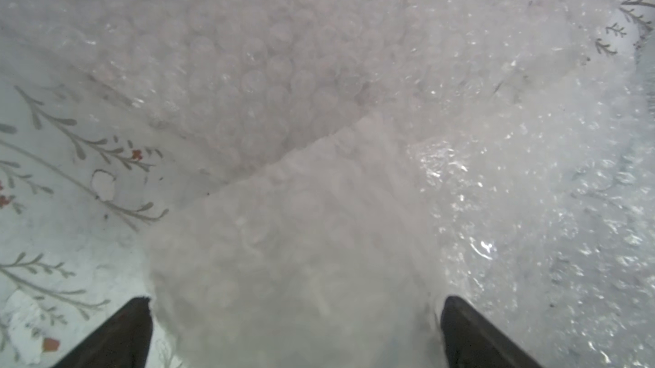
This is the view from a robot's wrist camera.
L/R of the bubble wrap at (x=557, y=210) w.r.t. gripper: Right
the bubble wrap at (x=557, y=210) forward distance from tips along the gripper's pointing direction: 5.7 cm
